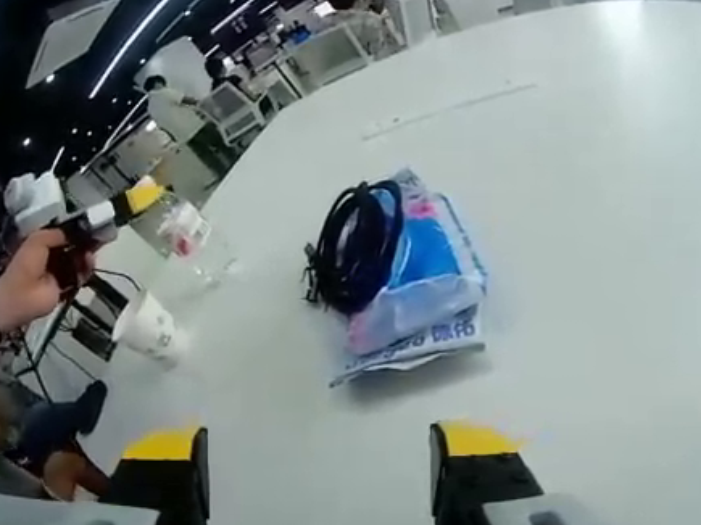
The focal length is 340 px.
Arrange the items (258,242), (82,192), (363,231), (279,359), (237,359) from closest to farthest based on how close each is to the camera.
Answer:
(363,231) → (279,359) → (237,359) → (258,242) → (82,192)

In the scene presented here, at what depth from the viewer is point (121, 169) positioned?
4423mm

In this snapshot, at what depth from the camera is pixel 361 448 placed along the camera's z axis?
0.189 m

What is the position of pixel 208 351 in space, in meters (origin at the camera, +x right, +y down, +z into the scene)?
(-0.156, 0.098, 0.344)

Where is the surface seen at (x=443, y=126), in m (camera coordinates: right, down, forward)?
(0.129, -0.185, 0.425)

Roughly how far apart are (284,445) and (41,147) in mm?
5893

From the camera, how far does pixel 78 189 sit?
4.185 metres

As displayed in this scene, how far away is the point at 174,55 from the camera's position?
4095mm

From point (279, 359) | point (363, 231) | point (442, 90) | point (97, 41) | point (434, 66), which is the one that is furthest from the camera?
point (97, 41)

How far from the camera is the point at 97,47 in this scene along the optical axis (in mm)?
2738

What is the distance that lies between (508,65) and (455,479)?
62.6 cm

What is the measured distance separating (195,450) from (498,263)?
224mm

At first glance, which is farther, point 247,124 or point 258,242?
point 247,124

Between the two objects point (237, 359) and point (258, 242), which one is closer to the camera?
point (237, 359)

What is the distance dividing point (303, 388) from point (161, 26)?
5.664 metres

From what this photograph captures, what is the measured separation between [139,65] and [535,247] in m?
6.054

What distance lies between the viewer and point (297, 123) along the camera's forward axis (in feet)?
2.814

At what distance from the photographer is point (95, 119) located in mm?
4048

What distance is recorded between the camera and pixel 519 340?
18.6cm

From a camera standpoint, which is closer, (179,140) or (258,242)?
(258,242)

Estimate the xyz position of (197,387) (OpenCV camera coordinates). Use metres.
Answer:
(-0.158, 0.129, 0.311)

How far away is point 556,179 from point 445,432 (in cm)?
25.9

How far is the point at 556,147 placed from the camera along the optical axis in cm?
28.3
